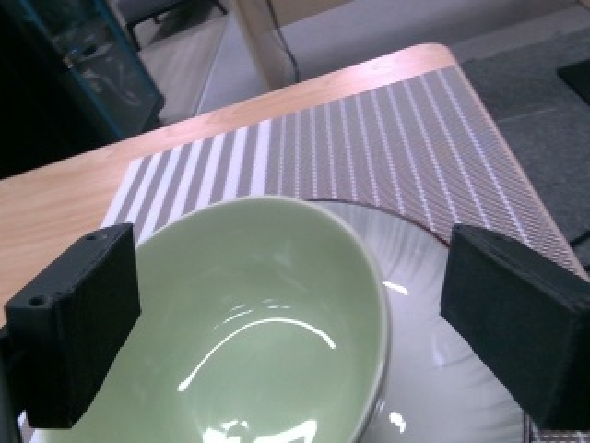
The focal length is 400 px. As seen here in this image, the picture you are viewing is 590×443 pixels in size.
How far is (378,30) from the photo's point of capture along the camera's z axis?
1.89 metres

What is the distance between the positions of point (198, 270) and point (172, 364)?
4.6 cm

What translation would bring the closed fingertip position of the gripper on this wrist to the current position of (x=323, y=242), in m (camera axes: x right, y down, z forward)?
(0.012, 0.002, 0.041)

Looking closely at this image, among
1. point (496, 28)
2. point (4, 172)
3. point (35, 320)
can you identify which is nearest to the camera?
point (35, 320)

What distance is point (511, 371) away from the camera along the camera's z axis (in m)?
0.08

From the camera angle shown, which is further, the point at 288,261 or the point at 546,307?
the point at 288,261

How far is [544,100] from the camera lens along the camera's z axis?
1.25 metres

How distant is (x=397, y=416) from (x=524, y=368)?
3.97 inches

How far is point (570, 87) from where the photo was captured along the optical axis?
1.25 m

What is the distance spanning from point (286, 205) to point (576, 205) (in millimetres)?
1047

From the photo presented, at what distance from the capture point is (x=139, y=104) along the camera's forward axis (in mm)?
1730

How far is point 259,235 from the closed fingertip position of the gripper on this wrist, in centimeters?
6.0

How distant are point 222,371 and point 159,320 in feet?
0.13

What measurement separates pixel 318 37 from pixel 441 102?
1928 mm

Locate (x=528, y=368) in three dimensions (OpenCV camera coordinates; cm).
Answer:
(4.0, 2.5, 7.3)

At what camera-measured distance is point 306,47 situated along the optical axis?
2005 millimetres

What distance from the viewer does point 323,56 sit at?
1.89 meters

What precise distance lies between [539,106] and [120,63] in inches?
61.46

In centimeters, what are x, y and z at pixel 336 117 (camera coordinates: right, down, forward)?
(3.2, -8.3, 32.4)

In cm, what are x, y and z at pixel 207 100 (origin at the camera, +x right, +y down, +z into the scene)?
(-42.4, -58.2, 189.9)

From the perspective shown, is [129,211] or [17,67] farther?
[17,67]

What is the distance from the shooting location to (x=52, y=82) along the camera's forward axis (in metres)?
1.22

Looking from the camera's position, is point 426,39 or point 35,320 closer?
point 35,320

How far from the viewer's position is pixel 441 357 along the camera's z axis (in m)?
0.17

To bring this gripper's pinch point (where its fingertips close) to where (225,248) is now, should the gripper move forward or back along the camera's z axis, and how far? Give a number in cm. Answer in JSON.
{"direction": "forward", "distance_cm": 6.4}

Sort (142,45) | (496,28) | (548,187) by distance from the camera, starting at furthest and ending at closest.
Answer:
(142,45) → (496,28) → (548,187)

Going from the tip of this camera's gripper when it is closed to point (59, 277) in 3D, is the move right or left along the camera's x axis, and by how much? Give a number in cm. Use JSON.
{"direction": "left", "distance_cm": 4.0}
